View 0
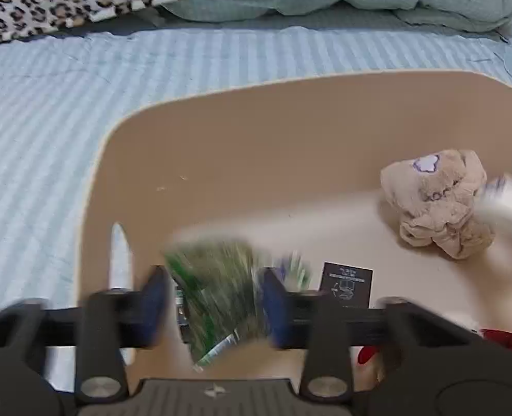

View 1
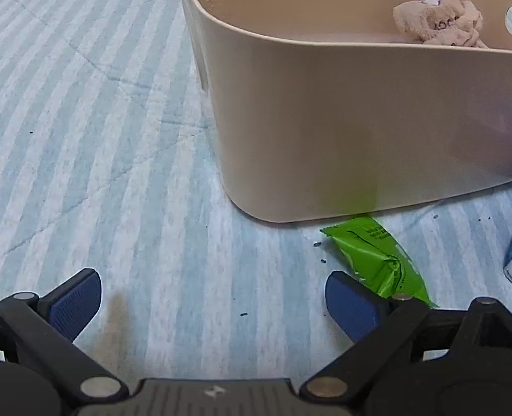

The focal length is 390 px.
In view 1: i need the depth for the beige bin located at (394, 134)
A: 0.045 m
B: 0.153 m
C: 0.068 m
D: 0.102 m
B
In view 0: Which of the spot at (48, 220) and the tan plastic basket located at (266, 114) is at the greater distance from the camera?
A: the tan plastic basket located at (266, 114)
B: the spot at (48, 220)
B
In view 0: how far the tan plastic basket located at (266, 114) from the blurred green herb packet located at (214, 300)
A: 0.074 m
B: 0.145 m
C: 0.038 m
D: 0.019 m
B
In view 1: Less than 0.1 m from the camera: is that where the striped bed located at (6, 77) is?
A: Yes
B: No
B
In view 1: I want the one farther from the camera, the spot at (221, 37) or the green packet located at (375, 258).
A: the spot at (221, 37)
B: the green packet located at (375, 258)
B
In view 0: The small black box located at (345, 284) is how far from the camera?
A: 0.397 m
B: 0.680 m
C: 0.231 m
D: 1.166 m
C
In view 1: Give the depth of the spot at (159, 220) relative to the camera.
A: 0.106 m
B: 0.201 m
B
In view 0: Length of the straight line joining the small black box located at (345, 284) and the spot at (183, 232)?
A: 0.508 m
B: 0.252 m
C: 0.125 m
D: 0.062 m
C
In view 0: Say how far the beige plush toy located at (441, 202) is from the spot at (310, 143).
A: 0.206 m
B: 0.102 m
B
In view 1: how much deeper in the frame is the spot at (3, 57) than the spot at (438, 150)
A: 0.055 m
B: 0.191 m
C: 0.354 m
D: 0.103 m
D
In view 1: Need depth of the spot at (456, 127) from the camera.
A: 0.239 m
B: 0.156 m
B
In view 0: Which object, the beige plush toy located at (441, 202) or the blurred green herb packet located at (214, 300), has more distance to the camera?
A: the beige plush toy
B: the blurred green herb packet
A
